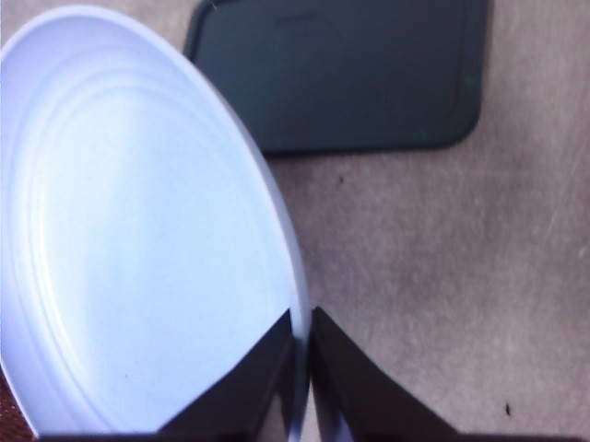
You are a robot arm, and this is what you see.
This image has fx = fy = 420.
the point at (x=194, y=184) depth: 14.8 cm
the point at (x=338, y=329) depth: 10.7 cm
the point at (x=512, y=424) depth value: 20.9 cm
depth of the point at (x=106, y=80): 15.4 cm
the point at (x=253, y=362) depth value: 8.8 cm
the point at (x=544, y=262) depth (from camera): 22.0 cm
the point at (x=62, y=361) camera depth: 20.7 cm
